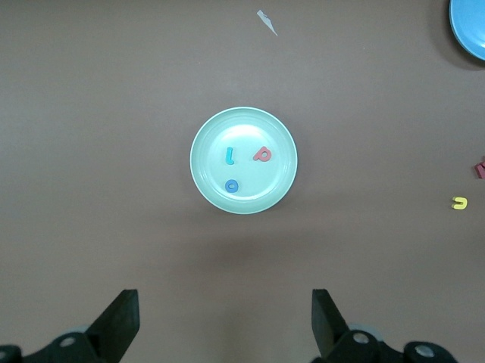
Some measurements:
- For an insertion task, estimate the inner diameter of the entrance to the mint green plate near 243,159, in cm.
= 18.5
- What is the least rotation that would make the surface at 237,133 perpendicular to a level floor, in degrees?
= 88
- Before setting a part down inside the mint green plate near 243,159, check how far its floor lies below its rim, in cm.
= 1.9
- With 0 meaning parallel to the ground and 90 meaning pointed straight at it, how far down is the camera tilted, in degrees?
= 82
